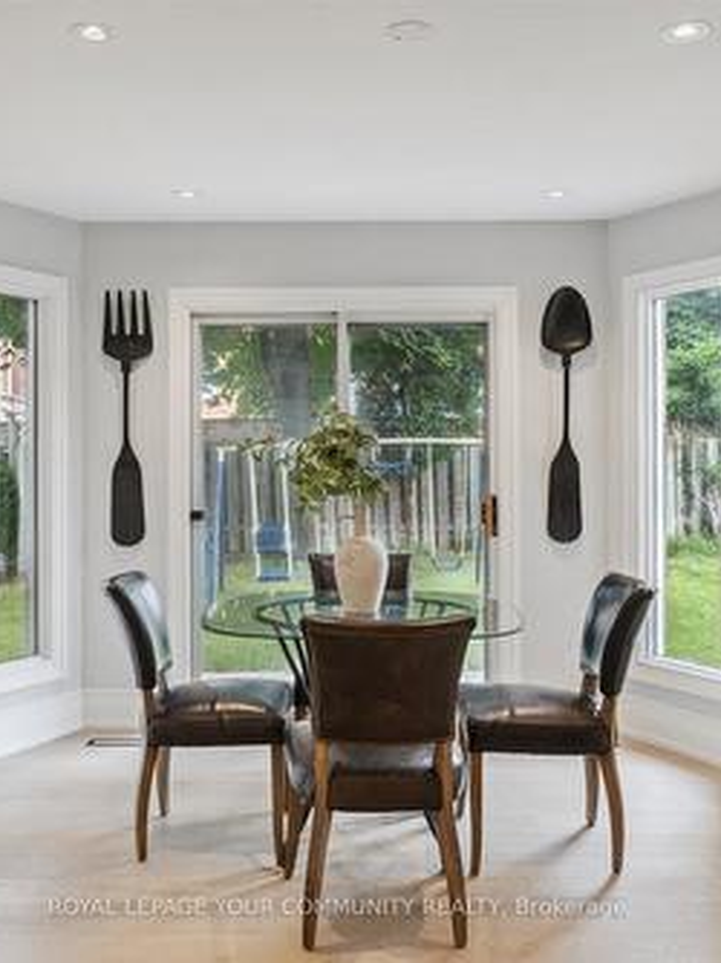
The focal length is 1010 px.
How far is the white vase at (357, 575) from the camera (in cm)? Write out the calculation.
Edges: (362, 534), (362, 615)
Physical size ≈ 27.7 cm
Size in pixels = 615 − 534 = 81 px
Depth = focal length × physical size ÷ size in pixels = 1010 × 27.7 ÷ 81 = 345.4 cm
